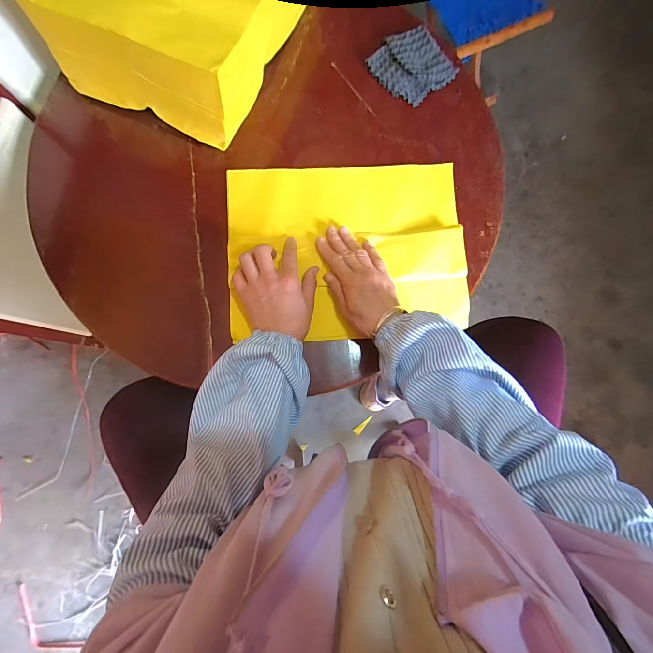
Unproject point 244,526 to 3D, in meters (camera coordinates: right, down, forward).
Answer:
(-0.062, 0.151, 0.240)

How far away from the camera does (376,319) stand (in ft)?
1.355

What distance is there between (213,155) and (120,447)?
45.1 centimetres

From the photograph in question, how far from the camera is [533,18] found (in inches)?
34.39

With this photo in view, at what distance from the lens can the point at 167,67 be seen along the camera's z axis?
1.316ft

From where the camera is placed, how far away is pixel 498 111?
121.4 cm

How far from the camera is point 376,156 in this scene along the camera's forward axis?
52.4 cm

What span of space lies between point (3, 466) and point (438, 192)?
1.234m

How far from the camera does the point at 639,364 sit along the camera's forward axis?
1143 millimetres

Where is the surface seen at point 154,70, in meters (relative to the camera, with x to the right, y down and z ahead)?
(-0.224, -0.333, 0.414)

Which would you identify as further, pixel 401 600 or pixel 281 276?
pixel 281 276

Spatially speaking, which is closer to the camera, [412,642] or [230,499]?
[412,642]

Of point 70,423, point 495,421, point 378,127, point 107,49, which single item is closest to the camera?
point 495,421

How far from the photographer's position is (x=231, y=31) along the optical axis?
1.282ft

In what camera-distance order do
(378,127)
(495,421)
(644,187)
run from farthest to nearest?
(644,187)
(378,127)
(495,421)

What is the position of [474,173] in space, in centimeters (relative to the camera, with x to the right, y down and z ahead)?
(24.6, -25.3, 52.8)

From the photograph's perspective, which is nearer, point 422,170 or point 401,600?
point 401,600

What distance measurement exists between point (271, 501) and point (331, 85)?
24.38 inches

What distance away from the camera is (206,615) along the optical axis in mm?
175

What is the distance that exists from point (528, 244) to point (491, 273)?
198 mm

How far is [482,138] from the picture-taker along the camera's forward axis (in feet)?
1.754

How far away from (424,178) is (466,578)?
1.661 feet

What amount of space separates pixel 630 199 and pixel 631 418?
724 millimetres
